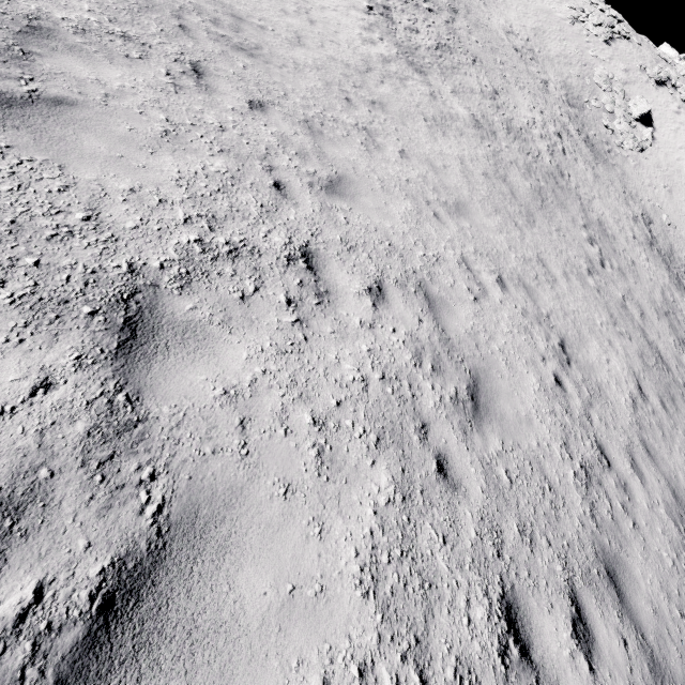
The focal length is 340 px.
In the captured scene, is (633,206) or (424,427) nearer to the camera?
(424,427)

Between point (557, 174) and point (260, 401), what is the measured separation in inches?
745

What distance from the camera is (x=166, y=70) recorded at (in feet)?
16.5

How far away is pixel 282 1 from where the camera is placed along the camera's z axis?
10602 mm

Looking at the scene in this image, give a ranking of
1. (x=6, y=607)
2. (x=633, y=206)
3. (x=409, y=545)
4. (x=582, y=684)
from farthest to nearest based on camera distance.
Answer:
(x=633, y=206) > (x=582, y=684) > (x=409, y=545) > (x=6, y=607)

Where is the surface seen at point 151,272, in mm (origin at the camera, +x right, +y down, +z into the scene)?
(-1642, -602, 2943)

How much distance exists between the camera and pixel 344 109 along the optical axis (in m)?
8.43

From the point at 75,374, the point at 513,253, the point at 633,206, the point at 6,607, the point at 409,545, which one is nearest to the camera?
the point at 6,607

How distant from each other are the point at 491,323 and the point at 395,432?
12.2 feet

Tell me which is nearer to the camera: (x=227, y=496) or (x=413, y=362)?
(x=227, y=496)

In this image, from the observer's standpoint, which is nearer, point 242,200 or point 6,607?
point 6,607

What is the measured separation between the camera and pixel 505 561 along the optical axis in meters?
3.34

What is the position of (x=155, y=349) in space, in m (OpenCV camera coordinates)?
(-1.41, 0.05, 2.59)

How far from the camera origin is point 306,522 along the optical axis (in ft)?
8.13

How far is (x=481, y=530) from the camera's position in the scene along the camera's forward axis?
11.1 feet

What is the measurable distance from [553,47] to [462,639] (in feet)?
151

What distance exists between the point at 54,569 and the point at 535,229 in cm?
1286

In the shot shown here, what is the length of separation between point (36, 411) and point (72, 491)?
1.72 ft

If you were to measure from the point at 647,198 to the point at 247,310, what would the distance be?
118ft

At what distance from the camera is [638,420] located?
7543mm

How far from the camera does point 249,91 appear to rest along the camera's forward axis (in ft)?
20.4

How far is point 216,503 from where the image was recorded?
224 cm

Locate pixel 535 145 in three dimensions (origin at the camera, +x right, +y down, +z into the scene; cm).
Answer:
(940, -960, 1666)
